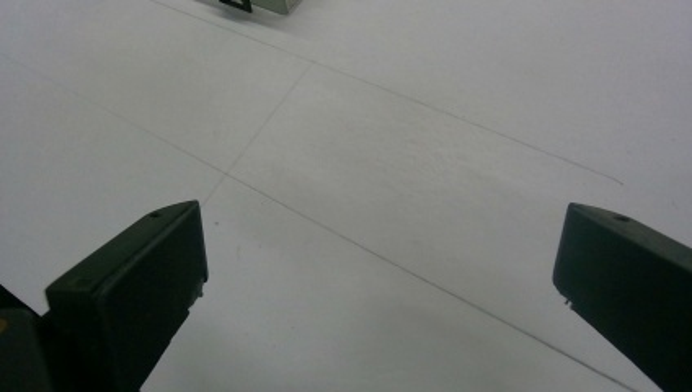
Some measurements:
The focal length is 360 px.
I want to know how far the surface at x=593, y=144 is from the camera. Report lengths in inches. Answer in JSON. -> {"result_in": 7.5}
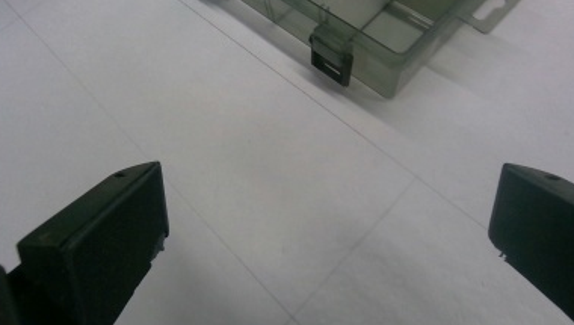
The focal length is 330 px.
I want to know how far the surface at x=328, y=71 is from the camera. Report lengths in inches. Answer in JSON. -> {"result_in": 7.4}
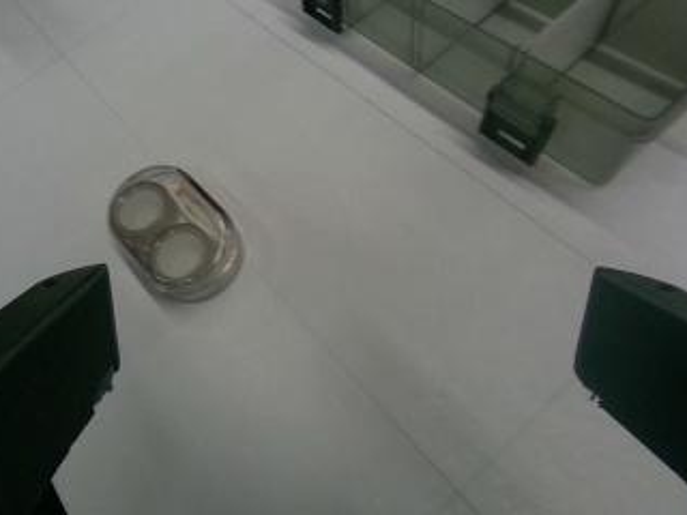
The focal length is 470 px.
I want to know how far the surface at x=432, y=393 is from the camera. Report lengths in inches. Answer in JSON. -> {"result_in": 6.5}
